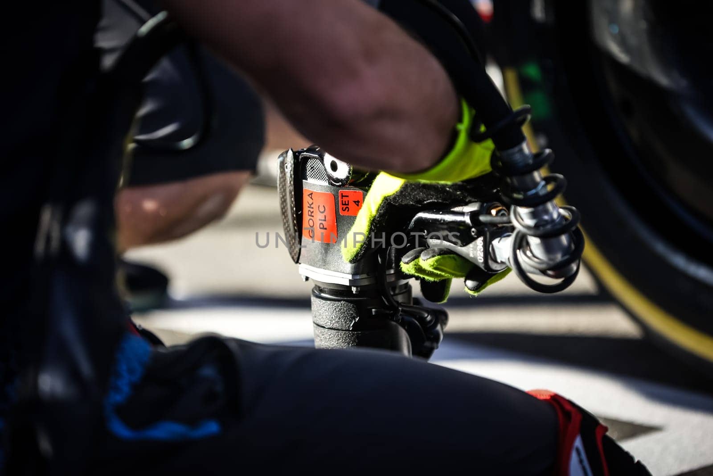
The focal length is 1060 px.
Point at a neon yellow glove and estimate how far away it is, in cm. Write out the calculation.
Pixel: (420, 197)
Edge pixels: (402, 270), (470, 108)
Size in pixels = √((470 - 402)² + (270 - 108)²) = 176 px
Physical size ≈ 15.0 cm
Distance from the camera = focal length · physical size / size in pixels = 1060 · 15.0 / 176 = 90.3 cm
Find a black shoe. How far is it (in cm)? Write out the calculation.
Pixel: (142, 285)
Edge pixels: (118, 261), (162, 305)
Size in pixels = √((162 - 118)² + (305 - 261)²) = 62 px
Physical size ≈ 10.4 cm
Distance from the camera = focal length · physical size / size in pixels = 1060 · 10.4 / 62 = 177.8 cm
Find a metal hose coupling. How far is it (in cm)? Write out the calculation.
Pixel: (539, 216)
Edge pixels: (510, 117), (559, 290)
Size in pixels = √((559 - 510)² + (290 - 117)²) = 180 px
Physical size ≈ 13.5 cm
Distance from the camera = focal length · physical size / size in pixels = 1060 · 13.5 / 180 = 79.5 cm
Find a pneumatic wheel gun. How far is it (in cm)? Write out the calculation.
Pixel: (378, 272)
Edge pixels: (288, 246), (577, 261)
Size in pixels = √((577 - 288)² + (261 - 246)²) = 289 px
Physical size ≈ 26.9 cm
Distance from the camera = focal length · physical size / size in pixels = 1060 · 26.9 / 289 = 98.7 cm
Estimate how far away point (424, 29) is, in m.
0.780
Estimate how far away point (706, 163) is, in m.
1.285
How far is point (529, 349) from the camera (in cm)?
141.3
